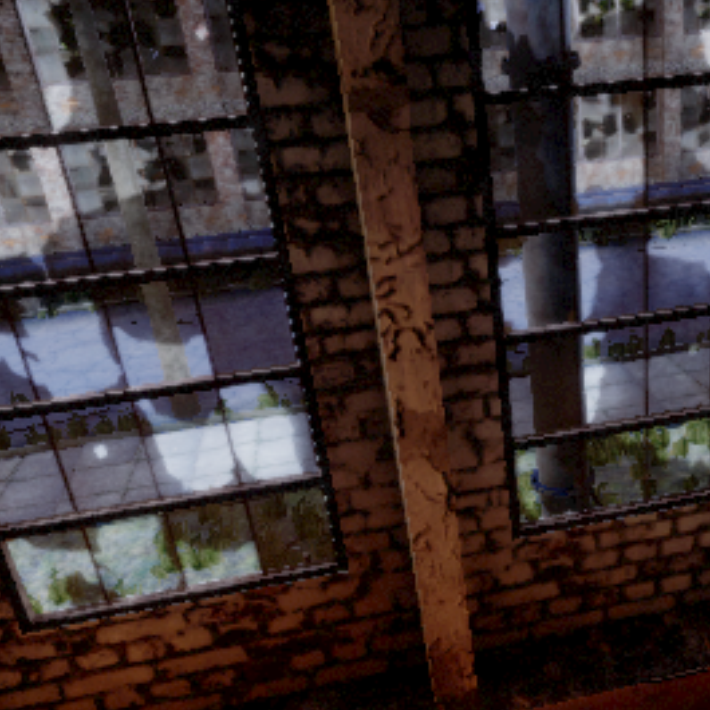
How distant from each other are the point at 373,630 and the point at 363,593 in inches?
18.6

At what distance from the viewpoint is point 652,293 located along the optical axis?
20072 millimetres

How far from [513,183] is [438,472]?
20998mm

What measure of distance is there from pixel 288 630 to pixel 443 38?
5.54 meters

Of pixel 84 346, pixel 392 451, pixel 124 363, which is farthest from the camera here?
pixel 84 346

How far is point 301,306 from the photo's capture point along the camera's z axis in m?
7.36

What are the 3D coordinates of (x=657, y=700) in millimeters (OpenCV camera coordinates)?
(1905, 2183, 4999)

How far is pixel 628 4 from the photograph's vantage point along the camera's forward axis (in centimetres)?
5153

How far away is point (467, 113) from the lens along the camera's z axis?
6.88 m

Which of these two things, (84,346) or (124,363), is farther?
(84,346)

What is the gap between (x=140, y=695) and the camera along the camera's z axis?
339 inches

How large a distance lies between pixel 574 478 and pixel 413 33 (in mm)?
4936

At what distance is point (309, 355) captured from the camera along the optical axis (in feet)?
24.6

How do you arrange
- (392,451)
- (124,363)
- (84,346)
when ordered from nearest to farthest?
1. (392,451)
2. (124,363)
3. (84,346)

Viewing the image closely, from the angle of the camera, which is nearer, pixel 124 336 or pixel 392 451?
pixel 392 451

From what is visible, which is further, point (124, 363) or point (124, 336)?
point (124, 336)

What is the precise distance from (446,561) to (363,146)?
3521 millimetres

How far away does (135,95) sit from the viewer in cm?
2550

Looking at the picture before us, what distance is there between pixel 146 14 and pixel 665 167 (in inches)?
1429

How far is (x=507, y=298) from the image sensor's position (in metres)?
21.2

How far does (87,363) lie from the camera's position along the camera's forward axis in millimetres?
20801

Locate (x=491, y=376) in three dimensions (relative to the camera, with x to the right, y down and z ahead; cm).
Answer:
(127, 20, 765)

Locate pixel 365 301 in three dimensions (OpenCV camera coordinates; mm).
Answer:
(152, -430, 7366)
